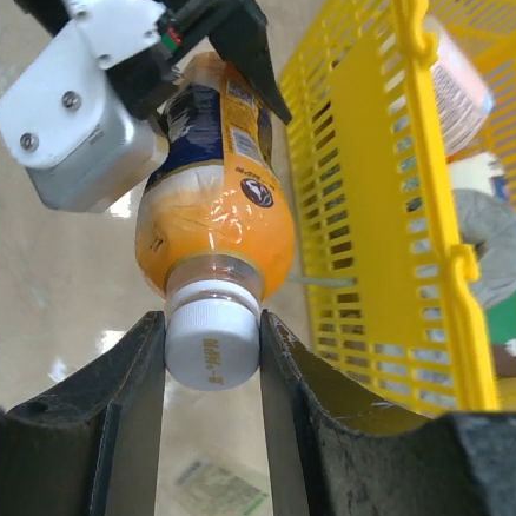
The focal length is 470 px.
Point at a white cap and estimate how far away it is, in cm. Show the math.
Pixel: (212, 346)
Edges: (212, 280), (212, 390)
Span in the image = 390 − 280 = 110 px
Actual span ≈ 3.5 cm
Distance from the camera = focal length × actual span ÷ span in the image = 470 × 3.5 ÷ 110 = 15.0 cm
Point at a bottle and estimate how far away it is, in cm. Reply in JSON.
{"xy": [215, 235], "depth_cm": 15.9}
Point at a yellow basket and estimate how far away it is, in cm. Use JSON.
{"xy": [362, 165], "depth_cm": 39.7}
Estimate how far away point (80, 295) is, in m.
0.436
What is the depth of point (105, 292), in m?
0.445
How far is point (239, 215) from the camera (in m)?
0.163
